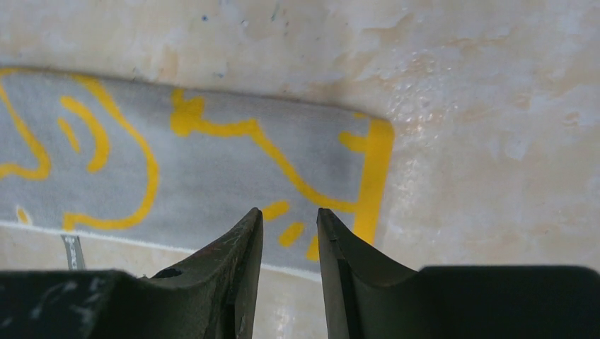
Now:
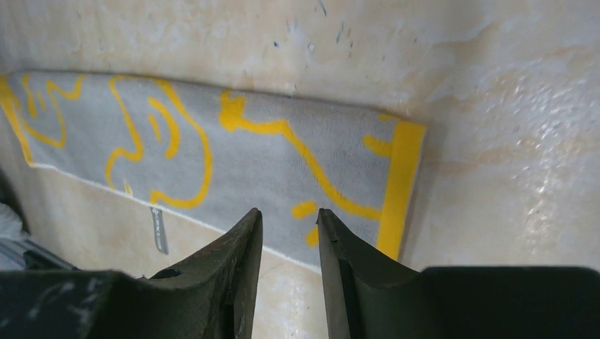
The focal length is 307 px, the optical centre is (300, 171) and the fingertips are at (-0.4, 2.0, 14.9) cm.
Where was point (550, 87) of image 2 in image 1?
[449, 70]
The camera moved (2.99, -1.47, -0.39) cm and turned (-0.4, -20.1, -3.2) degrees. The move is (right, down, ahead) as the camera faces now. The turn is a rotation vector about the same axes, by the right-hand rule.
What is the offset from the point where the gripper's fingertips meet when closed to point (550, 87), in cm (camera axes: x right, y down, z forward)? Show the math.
In image 1: (449, 70)
Lens distortion: small
Corrected for the turn = (449, 70) rotated by (0.4, 20.1, 3.2) degrees = (627, 52)
Disparity in x = 627 - 550 = 77 px
Pixels from centre = 627 - 300 = 327 px
Depth = (focal length * move right - pixels from centre * move ahead) / disparity = (307 * 2.99 - 327 * (-0.39)) / 77 = (917.93 - (-127.53)) / 77 = 1045.46 / 77 = 13.6 cm
Right of the camera = (x - centre x) * depth / focal length = (550 - 300) * 13.6 / 307 = 11.1 cm
Down from the camera = (y - centre y) * depth / focal length = (87 - 171) * 13.6 / 307 = -3.7 cm
Offset = (right, down, depth) - fingertips = (11.1, -3.7, 13.6) - (-0.4, 2.0, 14.9) = (11.5, -5.7, -1.3) cm
If I closed now, would that point be between the fingertips? no
